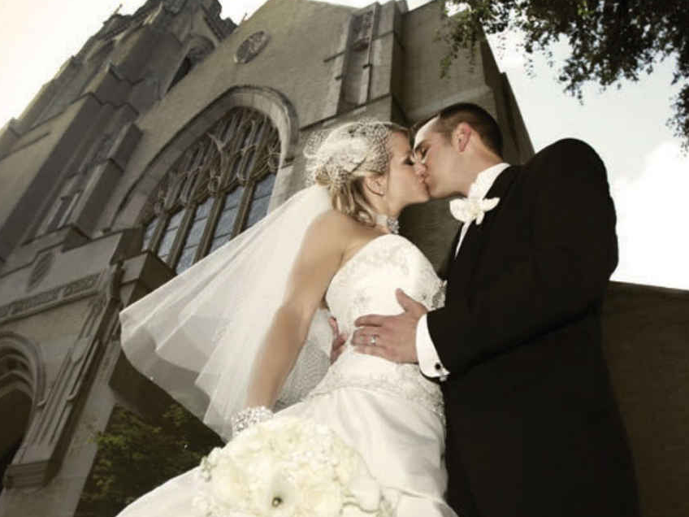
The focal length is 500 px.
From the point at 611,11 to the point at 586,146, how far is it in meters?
7.89

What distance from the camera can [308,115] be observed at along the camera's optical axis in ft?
40.3

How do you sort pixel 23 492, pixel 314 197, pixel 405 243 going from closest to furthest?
1. pixel 405 243
2. pixel 314 197
3. pixel 23 492

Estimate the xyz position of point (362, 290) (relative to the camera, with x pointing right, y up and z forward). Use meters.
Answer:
(0.09, -0.14, 2.19)

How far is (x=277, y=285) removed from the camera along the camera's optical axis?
108 inches

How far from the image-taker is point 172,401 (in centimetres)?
746

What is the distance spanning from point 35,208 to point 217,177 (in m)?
6.97

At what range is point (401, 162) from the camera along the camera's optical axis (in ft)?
9.49

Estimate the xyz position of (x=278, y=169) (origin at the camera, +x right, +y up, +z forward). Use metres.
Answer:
(-1.47, 2.04, 11.55)

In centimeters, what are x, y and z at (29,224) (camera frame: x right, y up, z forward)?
(-985, 108, 1658)

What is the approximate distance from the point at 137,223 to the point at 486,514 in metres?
15.0

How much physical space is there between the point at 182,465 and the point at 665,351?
7635 mm

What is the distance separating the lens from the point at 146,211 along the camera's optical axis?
1543 centimetres

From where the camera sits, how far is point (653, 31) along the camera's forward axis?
8.01 metres

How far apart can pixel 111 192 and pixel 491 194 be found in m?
16.1

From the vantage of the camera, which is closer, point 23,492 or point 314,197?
point 314,197

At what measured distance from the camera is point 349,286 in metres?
2.23

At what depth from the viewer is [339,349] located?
86.7 inches

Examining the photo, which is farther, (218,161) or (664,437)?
(218,161)

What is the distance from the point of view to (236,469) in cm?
135

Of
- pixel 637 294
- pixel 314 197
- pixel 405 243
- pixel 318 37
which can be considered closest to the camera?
pixel 405 243

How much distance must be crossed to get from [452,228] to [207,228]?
24.6ft
